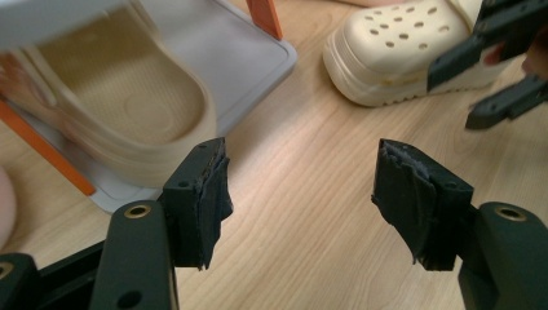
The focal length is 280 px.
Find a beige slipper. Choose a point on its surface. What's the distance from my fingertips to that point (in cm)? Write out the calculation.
Where the fingertips would meet: at (299, 160), depth ~ 11.2 cm
Beige slipper: at (100, 80), depth ~ 20.8 cm
Ahead = object depth - fingertip depth = 20.8 - 11.2 = 9.6 cm
Right of the fingertips ~ -14.0 cm
Down from the fingertips ~ -5.8 cm
Total distance = sqrt(ahead**2 + right**2 + down**2) = sqrt(9.6**2 + (-14.0)**2 + (-5.8)**2) = 17.9 cm
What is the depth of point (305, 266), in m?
0.218
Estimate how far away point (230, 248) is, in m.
0.212
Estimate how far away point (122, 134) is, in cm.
16.8
